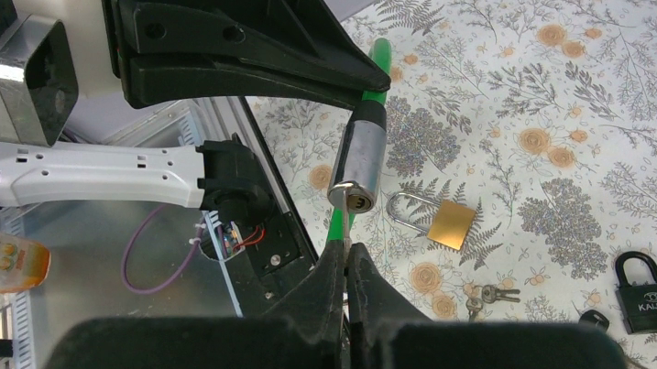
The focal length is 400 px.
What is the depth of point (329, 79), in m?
0.201
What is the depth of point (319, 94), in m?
0.208
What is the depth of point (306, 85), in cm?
20.6
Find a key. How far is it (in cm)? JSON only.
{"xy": [493, 294], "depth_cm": 47.8}
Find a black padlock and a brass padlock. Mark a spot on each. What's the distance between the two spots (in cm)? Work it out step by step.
Black padlock: at (650, 301), depth ≈ 41.2 cm
Brass padlock: at (447, 233), depth ≈ 50.3 cm
Difference in the image plane ≈ 20.3 cm
Depth difference = 50.3 − 41.2 = 9.1 cm
Total distance = √(difference in the image plane² + depth difference²) = √(20.3² + 9.1²) = 22.2 cm
